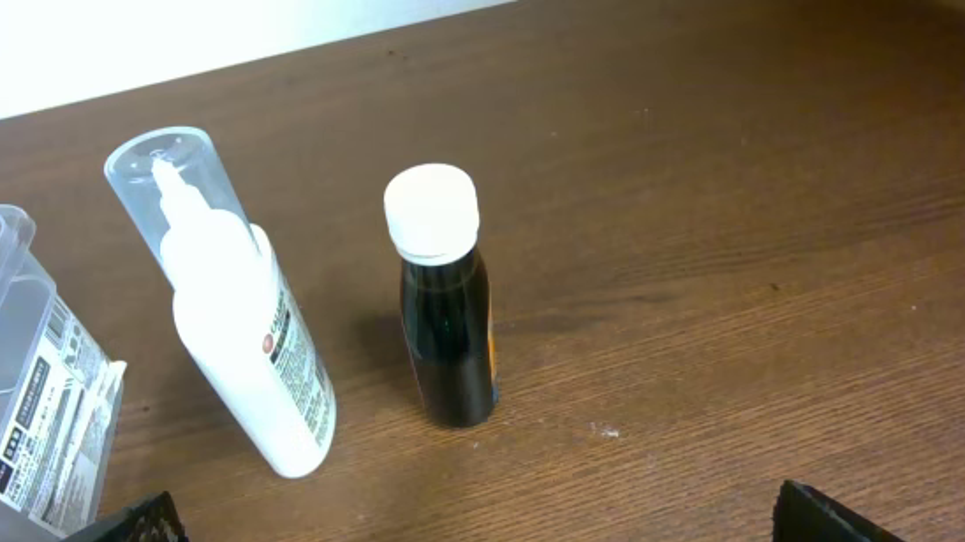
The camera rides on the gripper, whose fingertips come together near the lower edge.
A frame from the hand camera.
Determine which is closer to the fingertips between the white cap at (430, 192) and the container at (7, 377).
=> That would be the white cap.
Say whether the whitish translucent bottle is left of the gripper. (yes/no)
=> Yes
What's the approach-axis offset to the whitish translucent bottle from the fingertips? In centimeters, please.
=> Estimated 9.1 centimetres.
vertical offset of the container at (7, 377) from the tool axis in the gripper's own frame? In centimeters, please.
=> The gripper should go 3.8 centimetres down.
